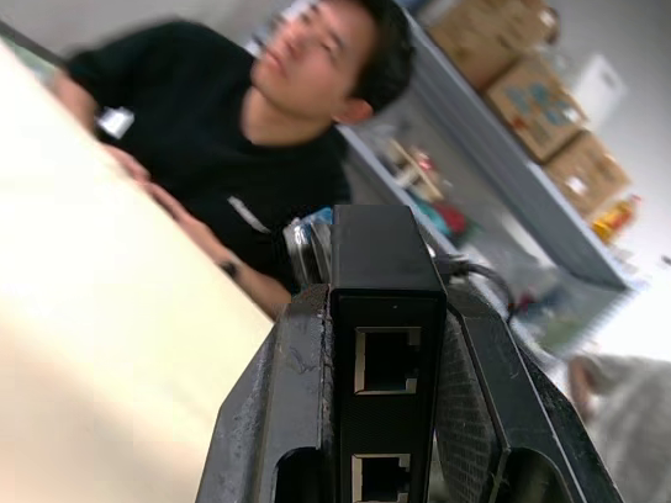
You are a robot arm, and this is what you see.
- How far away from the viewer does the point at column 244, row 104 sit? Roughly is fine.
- 34 inches.
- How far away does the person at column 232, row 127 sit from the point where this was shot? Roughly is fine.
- 34 inches.
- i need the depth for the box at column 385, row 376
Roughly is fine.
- 3 inches.
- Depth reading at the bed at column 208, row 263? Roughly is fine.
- Bed not visible.
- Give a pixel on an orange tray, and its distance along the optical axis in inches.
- Can't see any orange tray.
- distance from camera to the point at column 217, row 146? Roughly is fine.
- 34 inches.
